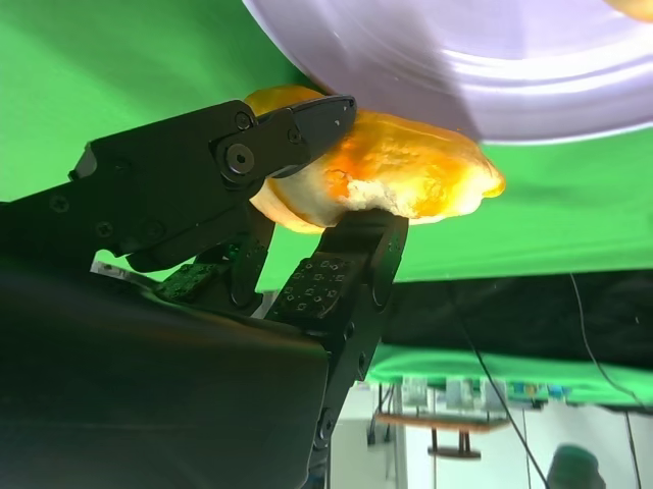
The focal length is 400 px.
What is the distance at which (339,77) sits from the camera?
159mm

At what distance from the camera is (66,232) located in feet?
0.278

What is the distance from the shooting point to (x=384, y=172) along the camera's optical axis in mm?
141

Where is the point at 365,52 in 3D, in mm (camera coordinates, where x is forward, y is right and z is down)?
(150, 13, -73)

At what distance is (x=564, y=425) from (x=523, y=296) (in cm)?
103.2

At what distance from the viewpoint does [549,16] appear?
0.430 ft

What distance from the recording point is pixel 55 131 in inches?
8.19

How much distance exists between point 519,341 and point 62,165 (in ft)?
2.216

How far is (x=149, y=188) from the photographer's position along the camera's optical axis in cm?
9.7

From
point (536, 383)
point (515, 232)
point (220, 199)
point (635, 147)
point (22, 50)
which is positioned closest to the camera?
point (220, 199)

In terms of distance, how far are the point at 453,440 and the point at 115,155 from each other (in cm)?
108.5

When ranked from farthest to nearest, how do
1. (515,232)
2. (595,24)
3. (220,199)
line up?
(515,232) > (595,24) > (220,199)

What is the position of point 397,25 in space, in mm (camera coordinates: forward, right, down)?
(139, 23, -77)

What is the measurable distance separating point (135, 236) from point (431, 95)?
13.0cm

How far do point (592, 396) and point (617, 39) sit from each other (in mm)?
819

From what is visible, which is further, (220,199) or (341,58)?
(341,58)

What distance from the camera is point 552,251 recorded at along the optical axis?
318mm

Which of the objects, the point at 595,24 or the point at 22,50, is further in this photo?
the point at 22,50

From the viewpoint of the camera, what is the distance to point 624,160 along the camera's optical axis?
202 mm

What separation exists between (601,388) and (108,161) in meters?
0.800

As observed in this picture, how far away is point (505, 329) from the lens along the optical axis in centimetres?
67.7

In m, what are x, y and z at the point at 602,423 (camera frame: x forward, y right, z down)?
(1.340, 0.928, 0.616)

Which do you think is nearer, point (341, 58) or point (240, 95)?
point (341, 58)
